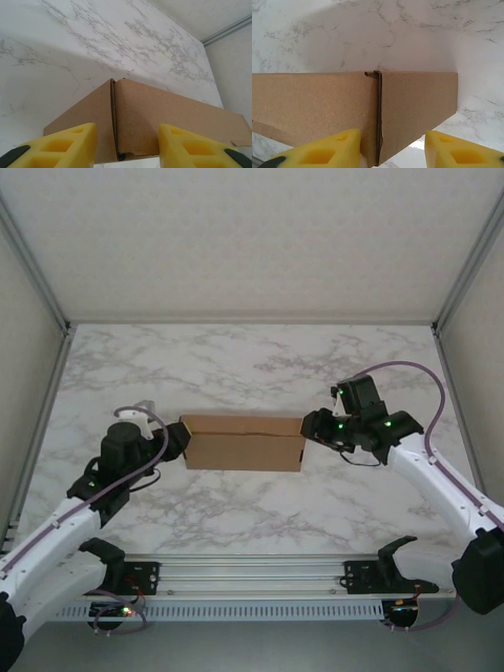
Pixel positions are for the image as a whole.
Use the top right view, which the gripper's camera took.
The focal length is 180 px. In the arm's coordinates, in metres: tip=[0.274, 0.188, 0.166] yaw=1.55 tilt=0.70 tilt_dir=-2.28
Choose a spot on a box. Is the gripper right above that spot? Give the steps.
Box: pixel (314, 99)
Where the gripper would land: (463, 96)
Gap right in the picture ≈ -0.059 m
Gap up in the picture ≈ 0.015 m
Picture right, in the arm's axes = (cos(yaw), sin(yaw)) = (cos(1.55), sin(1.55)) = (0.021, 1.000)
Picture up, in the arm's axes = (-sin(yaw), cos(yaw)) = (-1.000, 0.021)
Move = gap right × picture right + gap up × picture up = -0.059 × (0.021, 1.000) + 0.015 × (-1.000, 0.021) = (-0.016, -0.059) m
Goal = tip + move = (0.274, 0.188) + (-0.016, -0.059) = (0.258, 0.129) m
Distance to move = √((-0.016)² + (-0.059)²) = 0.061 m
Lined up (within 0.02 m)? 0.061 ≥ 0.02, so no
